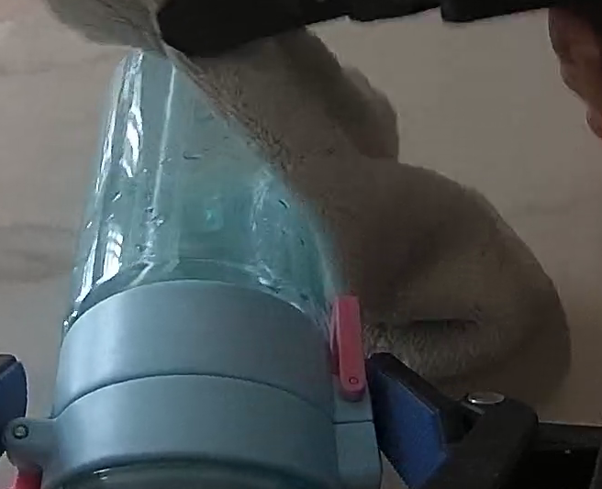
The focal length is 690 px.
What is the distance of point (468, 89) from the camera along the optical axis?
0.436 meters

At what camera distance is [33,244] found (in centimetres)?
27.6

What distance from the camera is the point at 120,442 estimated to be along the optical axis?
96mm

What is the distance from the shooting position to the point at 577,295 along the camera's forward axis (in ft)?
0.939

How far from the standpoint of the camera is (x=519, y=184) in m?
0.350

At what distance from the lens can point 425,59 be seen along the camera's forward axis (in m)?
0.472

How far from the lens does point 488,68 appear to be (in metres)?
0.467

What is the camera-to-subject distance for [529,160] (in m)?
0.370

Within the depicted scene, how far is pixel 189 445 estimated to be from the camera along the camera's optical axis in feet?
0.313

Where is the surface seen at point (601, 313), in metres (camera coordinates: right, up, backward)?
(0.133, -0.031, -0.279)
